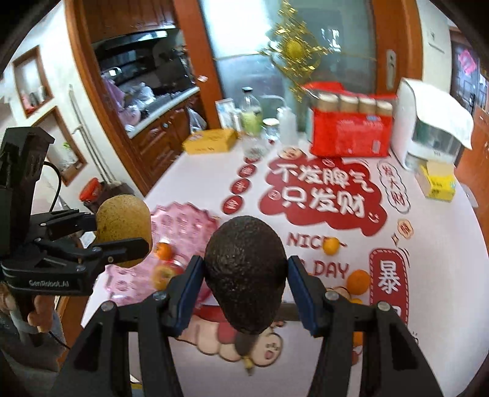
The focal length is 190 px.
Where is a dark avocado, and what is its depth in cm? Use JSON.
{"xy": [245, 269], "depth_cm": 9.9}
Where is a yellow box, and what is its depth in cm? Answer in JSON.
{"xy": [209, 141], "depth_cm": 62.1}
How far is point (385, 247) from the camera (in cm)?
30.9
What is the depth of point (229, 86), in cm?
62.2
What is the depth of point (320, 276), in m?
0.31
